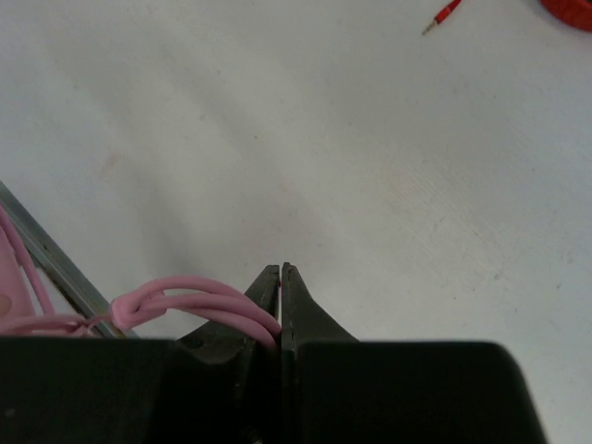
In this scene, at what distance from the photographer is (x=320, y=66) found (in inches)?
13.31

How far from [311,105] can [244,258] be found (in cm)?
15.3

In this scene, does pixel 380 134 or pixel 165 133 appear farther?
pixel 165 133

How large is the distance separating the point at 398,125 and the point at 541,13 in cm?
13.9

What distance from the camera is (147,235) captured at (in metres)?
0.376

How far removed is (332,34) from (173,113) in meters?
0.165

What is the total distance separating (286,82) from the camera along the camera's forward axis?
1.129 feet

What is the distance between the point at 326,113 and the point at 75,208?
0.895 feet

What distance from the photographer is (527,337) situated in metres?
0.312

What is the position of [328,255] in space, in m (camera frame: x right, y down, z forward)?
(0.029, 0.031, 0.342)

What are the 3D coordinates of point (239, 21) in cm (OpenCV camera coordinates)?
(-5.2, -18.5, 35.1)

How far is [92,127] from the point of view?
1.258 ft

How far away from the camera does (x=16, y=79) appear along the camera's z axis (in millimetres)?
399

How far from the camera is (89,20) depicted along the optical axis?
0.380 meters

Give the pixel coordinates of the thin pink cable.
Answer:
(195, 300)

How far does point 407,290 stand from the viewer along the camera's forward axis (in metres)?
0.330

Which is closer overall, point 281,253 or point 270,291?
point 270,291

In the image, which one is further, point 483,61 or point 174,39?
point 174,39
